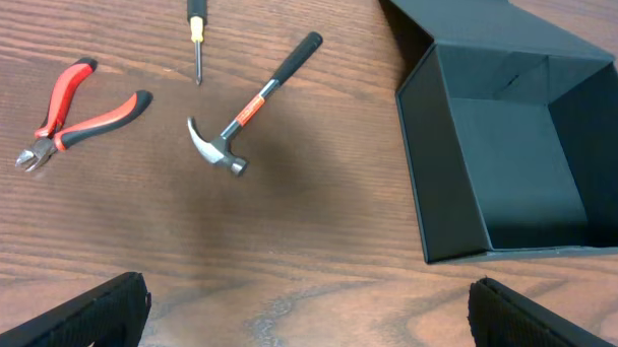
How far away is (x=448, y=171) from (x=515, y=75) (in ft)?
0.52

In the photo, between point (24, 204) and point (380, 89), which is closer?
point (24, 204)

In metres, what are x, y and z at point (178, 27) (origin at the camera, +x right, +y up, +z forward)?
(-0.131, 0.147, 0.333)

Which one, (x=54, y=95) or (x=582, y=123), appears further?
(x=582, y=123)

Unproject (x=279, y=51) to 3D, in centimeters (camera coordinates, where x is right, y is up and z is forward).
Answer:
(-3.1, 12.8, 34.7)

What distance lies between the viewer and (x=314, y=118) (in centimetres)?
32.5

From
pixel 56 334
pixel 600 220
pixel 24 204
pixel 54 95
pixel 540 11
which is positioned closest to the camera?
pixel 56 334

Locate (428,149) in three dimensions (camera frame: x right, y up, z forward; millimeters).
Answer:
(105, 21, 291)

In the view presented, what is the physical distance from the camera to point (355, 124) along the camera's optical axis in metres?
0.33

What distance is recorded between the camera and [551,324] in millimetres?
66

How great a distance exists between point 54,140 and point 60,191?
41mm

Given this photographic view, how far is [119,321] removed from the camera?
0.08m

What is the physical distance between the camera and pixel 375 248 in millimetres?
289

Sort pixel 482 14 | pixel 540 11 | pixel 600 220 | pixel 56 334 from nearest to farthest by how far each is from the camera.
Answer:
pixel 56 334 < pixel 600 220 < pixel 482 14 < pixel 540 11

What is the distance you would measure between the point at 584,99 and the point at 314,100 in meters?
0.29

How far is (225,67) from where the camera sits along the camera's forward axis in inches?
12.86

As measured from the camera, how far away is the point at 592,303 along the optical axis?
31.0 centimetres

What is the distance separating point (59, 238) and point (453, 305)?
1.055ft

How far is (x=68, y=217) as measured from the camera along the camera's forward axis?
251mm

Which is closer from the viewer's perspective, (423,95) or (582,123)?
(423,95)

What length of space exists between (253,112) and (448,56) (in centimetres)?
18.4

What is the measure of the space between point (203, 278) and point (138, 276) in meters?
0.17

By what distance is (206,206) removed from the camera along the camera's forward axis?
27.4 centimetres
